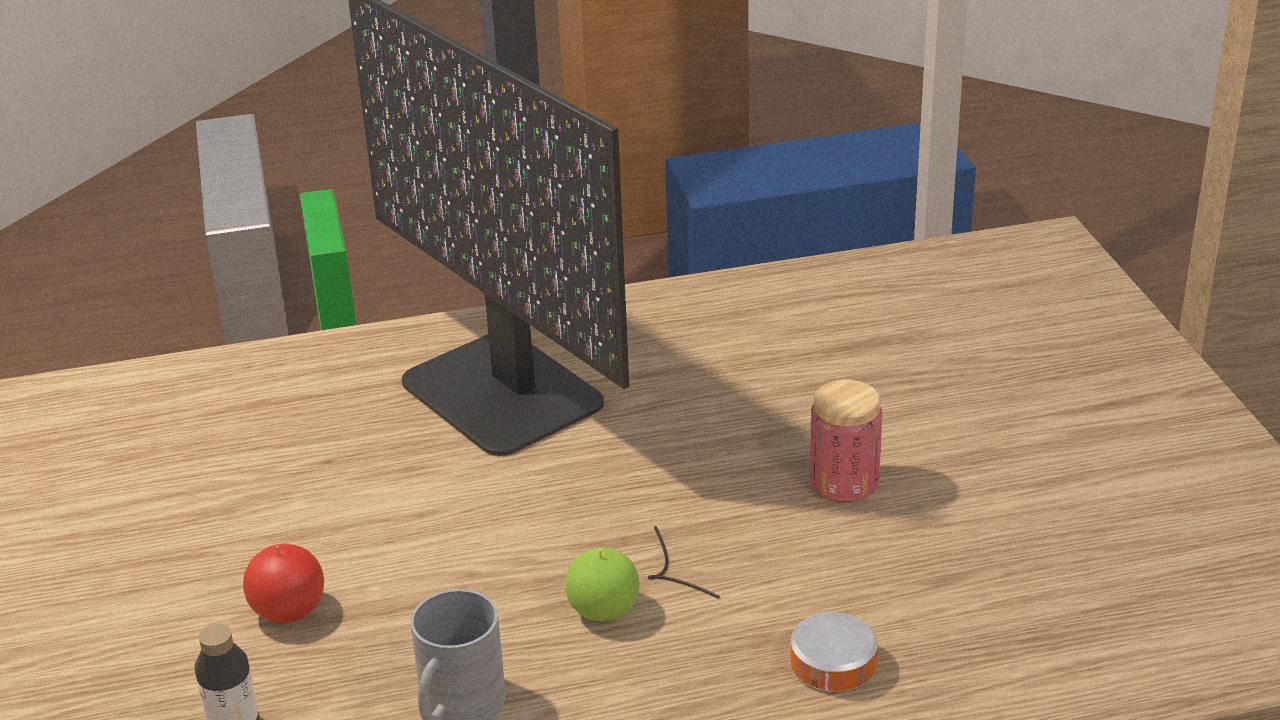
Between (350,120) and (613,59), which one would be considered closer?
(613,59)

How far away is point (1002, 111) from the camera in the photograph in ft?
15.040

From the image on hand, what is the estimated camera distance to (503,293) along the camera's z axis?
214.4 cm

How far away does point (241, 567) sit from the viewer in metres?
1.996

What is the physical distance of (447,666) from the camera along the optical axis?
174.0cm

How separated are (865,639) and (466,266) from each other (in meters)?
0.685

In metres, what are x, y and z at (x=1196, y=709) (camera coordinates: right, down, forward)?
(0.532, 0.334, 1.774)

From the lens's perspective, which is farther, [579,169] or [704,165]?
[704,165]

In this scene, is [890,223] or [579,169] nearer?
[579,169]

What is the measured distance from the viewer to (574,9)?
12.741ft

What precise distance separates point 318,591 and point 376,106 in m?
0.629

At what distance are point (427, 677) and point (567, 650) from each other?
7.67 inches

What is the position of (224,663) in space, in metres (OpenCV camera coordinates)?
(-0.387, 0.283, 1.731)

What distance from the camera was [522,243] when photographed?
2064 millimetres

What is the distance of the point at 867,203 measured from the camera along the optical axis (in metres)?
3.731

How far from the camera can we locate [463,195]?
2132 mm

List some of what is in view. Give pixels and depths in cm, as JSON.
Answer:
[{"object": "mug", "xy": [462, 667], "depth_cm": 174.2}]

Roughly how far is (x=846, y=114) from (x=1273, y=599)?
111.56 inches
